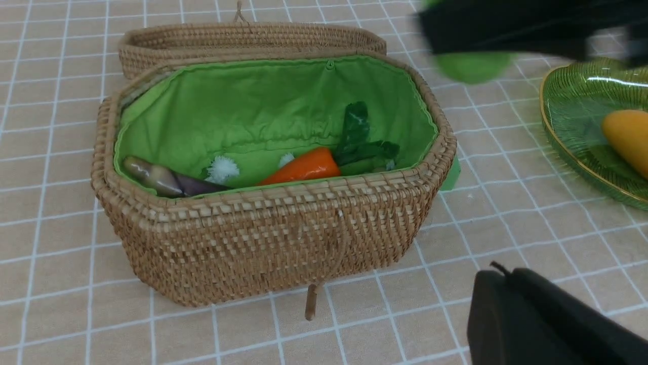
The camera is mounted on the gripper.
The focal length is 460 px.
Question: Given 0.9 m, is the surface at (x=285, y=307) nearer the camera than that? Return a boolean.
Answer: true

Question: I'd like to know the distance between the surface at (x=31, y=68) and the surface at (x=389, y=151). [m] Round it.
Answer: About 0.43 m.

Question: I need to know which of the surface at (x=79, y=210) and the surface at (x=215, y=40) is farther from the camera.
Answer: That's the surface at (x=215, y=40).

Question: Can you measure the surface at (x=79, y=210) to the surface at (x=319, y=301)? [m] Round it.
Answer: Roughly 0.24 m.

Question: In three-dimensional space, how far apart are the surface at (x=285, y=307) and the surface at (x=73, y=48)? [m] Round it.
Answer: Roughly 0.43 m.

Question: Give the depth of the surface at (x=73, y=48) relative to the camera. [m] Round it.
Answer: Roughly 0.57 m.

